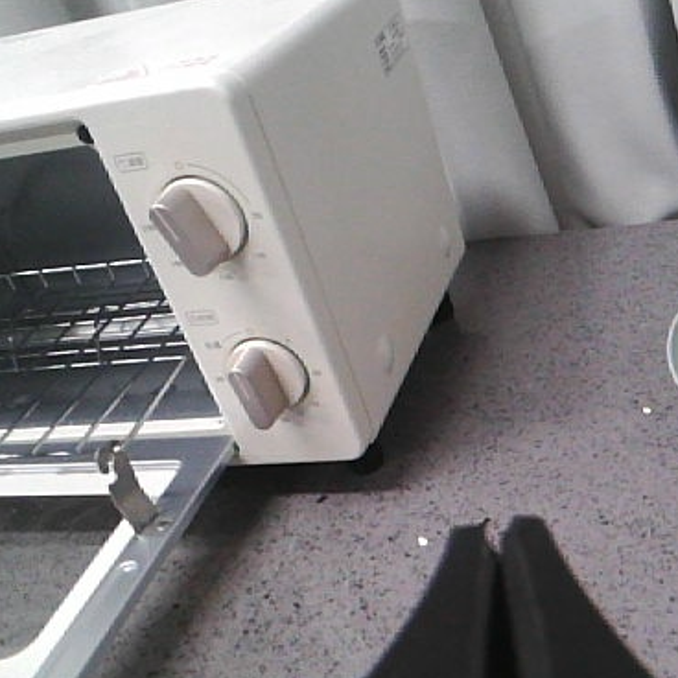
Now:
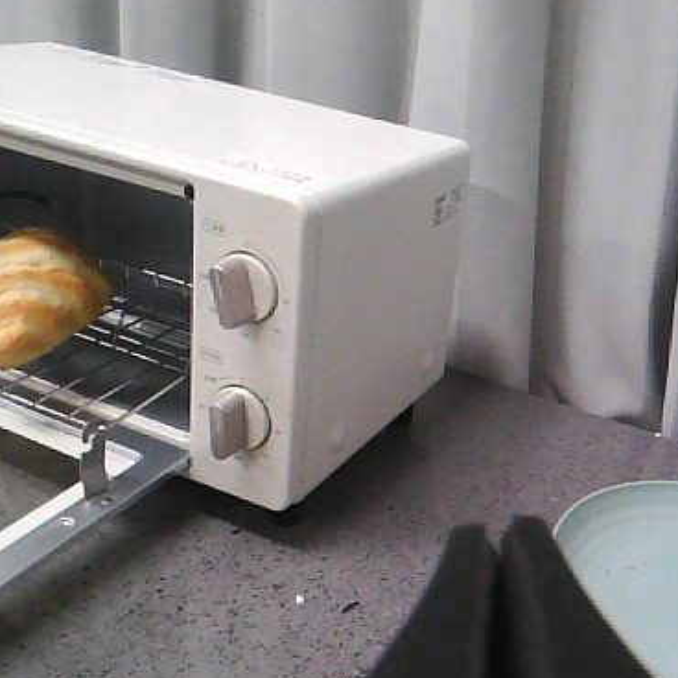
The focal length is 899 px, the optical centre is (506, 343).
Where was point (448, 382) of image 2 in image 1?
[472, 256]
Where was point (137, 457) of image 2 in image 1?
[175, 466]
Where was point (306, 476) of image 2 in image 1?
[370, 408]
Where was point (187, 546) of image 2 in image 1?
[275, 536]
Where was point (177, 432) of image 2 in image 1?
[208, 420]
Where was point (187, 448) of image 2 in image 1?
[226, 433]
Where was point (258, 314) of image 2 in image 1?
[231, 244]
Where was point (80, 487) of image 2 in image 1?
[125, 524]
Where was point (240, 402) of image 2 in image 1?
[260, 357]
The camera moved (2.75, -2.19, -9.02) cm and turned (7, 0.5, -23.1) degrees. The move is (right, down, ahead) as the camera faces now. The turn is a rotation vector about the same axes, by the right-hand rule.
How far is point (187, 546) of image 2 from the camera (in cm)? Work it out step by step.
Same point in image 1: (275, 536)
Lens distortion: small
Corrected for the turn = (275, 536) rotated by (-7, -0.5, 23.1) degrees = (179, 539)
Shift in x = 179 - 187 = -8 px, too small to triangulate
Estimated depth ≈ 50.2 cm
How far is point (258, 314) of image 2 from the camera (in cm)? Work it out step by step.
Same point in image 1: (231, 244)
Lens distortion: small
Corrected for the turn = (231, 244) rotated by (-7, -0.5, 23.1) degrees = (265, 251)
Shift in y = 251 - 314 = -63 px
Pixels from centre = 251 - 343 = -92 px
Depth = (focal length × move down - pixels from centre × move ahead) / shift = (899 × (-2.19) - (-92) × (-9.02)) / (-63) = (-1968.81 - 829.84) / (-63) = -2798.65 / (-63) = 44.4 cm
